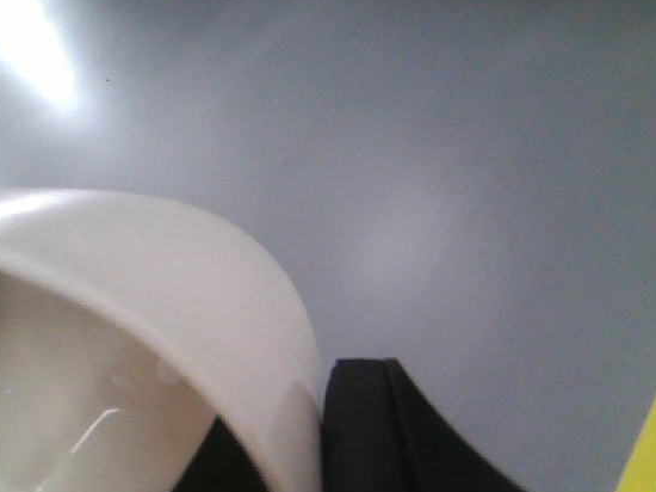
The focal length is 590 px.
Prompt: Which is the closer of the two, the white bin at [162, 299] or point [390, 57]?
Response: The white bin at [162, 299], it seems.

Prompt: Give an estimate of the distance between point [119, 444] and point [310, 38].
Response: My estimate is 210.3 cm.

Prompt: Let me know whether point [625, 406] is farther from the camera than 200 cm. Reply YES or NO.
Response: NO.

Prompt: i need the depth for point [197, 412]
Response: Looks like 16.0 cm.

